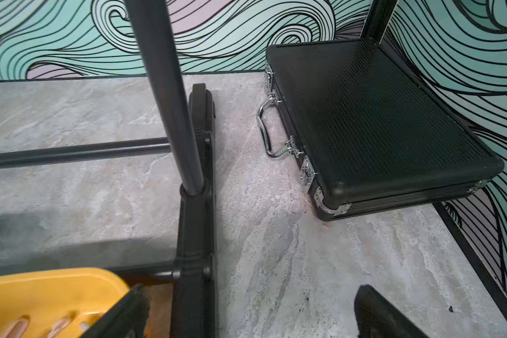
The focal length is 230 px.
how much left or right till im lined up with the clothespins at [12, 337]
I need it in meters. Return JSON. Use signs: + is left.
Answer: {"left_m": 0.198}
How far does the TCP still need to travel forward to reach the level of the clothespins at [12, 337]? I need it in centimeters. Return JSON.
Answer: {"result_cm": 4.8}
